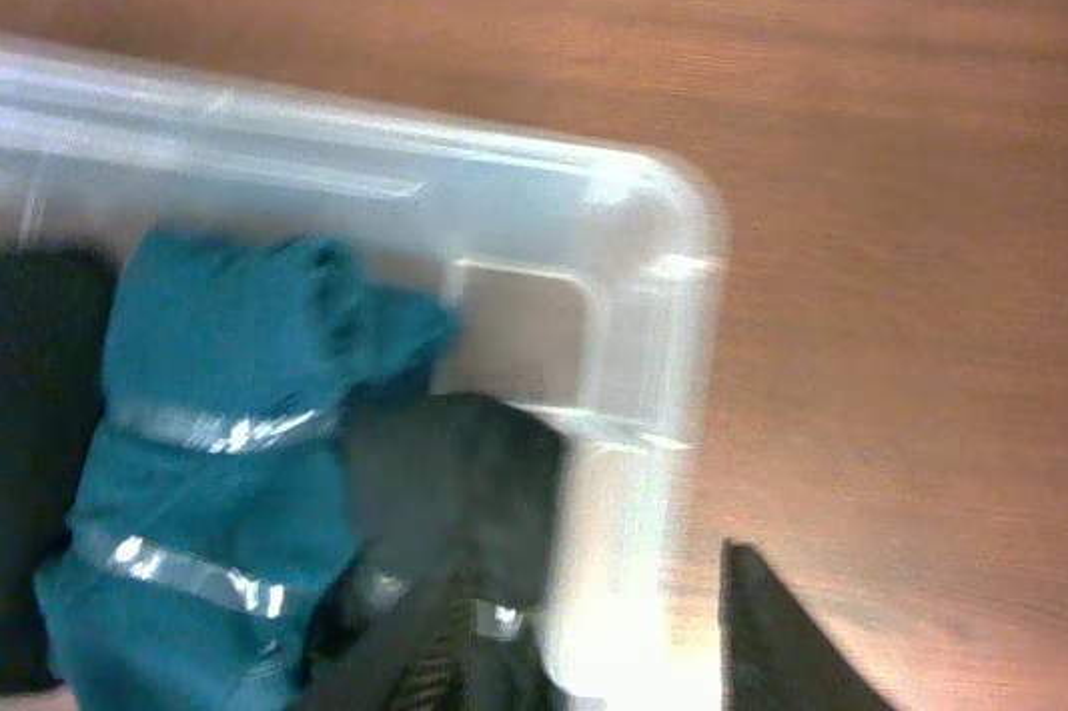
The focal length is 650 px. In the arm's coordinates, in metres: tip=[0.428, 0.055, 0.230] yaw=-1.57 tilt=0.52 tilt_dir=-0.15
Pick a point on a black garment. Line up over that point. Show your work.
Black garment: at (21, 299)
Spot straight below the gripper: (535, 475)
Error right in the picture: about -0.207 m
Error up in the picture: about 0.066 m
Picture right, in the arm's axes = (cos(yaw), sin(yaw)) = (cos(-1.57), sin(-1.57)) = (0.001, -1.000)
Picture up, in the arm's axes = (-sin(yaw), cos(yaw)) = (1.000, 0.001)
Move = error right * picture right + error up * picture up = -0.207 * (0.001, -1.000) + 0.066 * (1.000, 0.001) = (0.066, 0.207) m
New position = tip + move = (0.428, 0.055) + (0.066, 0.207) = (0.494, 0.262) m
Length of the move = sqrt(0.066^2 + 0.207^2) = 0.217 m
Lined up already (within 0.02 m)? 0.217 >= 0.02, so no
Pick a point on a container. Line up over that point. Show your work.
Container: at (550, 229)
Spot straight below the gripper: (535, 475)
Error right in the picture: about 0.005 m
Error up in the picture: about 0.099 m
Picture right, in the arm's axes = (cos(yaw), sin(yaw)) = (cos(-1.57), sin(-1.57)) = (0.001, -1.000)
Picture up, in the arm's axes = (-sin(yaw), cos(yaw)) = (1.000, 0.001)
Move = error right * picture right + error up * picture up = 0.005 * (0.001, -1.000) + 0.099 * (1.000, 0.001) = (0.099, -0.005) m
New position = tip + move = (0.428, 0.055) + (0.099, -0.005) = (0.527, 0.050) m
Length of the move = sqrt(0.099^2 + (-0.005)^2) = 0.099 m
Lined up already (within 0.02 m)? 0.099 >= 0.02, so no
